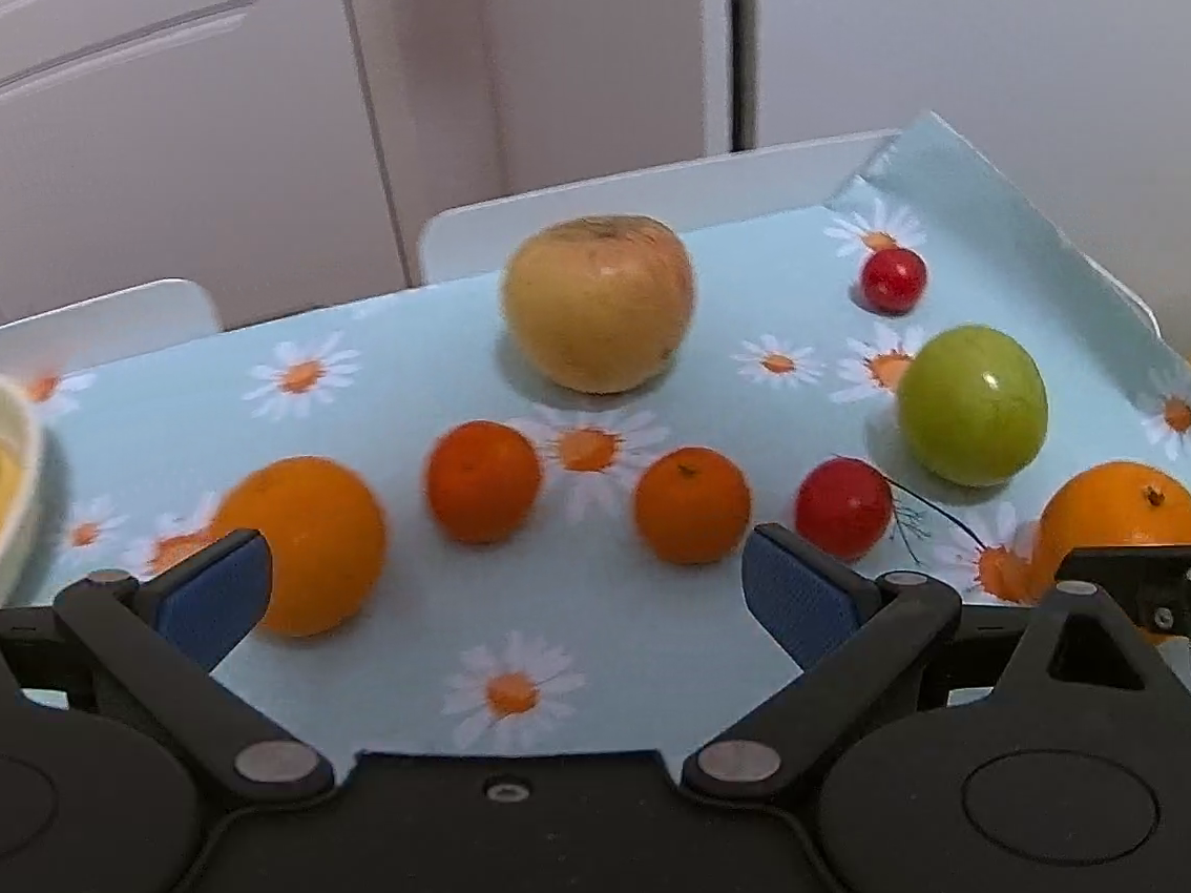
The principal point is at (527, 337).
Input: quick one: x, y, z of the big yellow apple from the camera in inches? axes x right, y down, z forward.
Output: [1.2, -0.7, 10.7]
